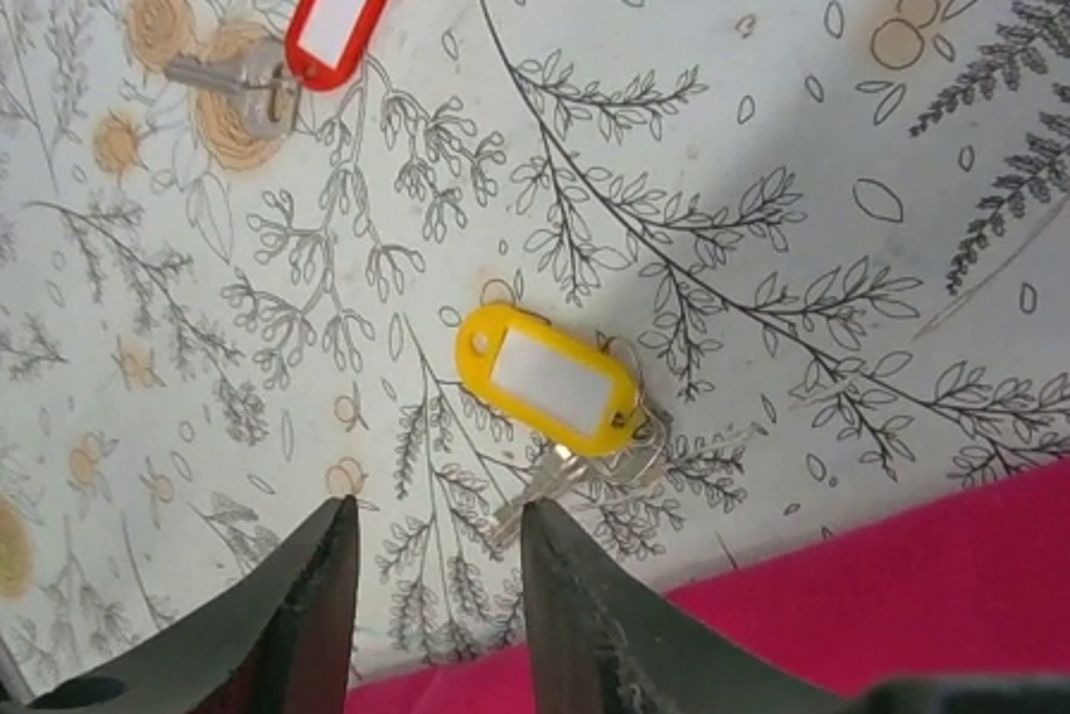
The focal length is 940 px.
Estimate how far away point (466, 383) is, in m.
0.22
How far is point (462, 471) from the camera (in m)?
0.23
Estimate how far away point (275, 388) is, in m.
0.26
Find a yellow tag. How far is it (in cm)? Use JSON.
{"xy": [545, 378], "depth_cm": 20.6}
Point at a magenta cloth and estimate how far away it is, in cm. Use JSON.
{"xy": [1054, 569], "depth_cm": 14.9}
